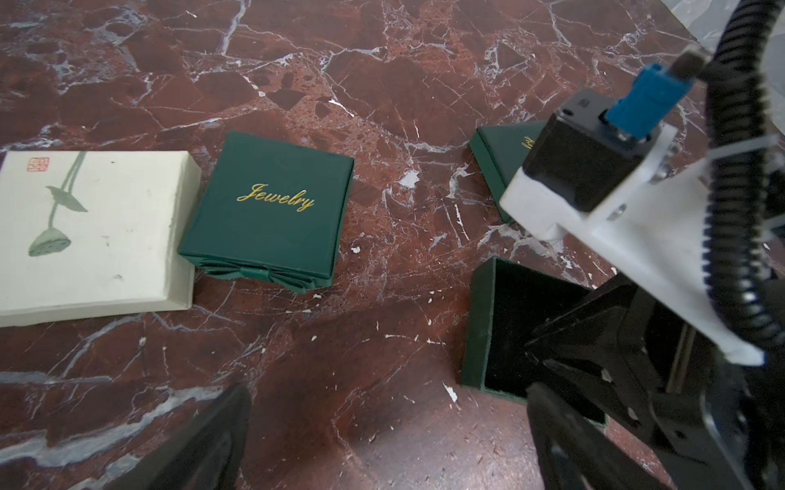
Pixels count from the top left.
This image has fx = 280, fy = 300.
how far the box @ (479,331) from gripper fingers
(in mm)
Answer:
101 mm.
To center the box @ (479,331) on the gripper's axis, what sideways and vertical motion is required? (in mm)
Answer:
Right: 57 mm and down: 40 mm.
